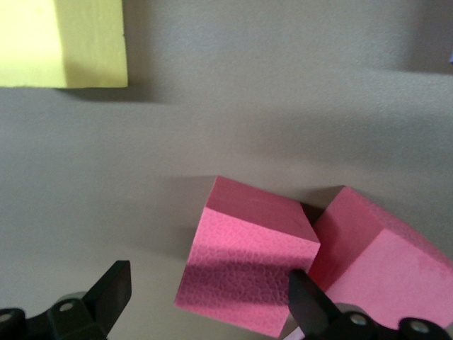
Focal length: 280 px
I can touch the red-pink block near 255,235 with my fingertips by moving 24 millimeters right, 34 millimeters up and 28 millimeters back.
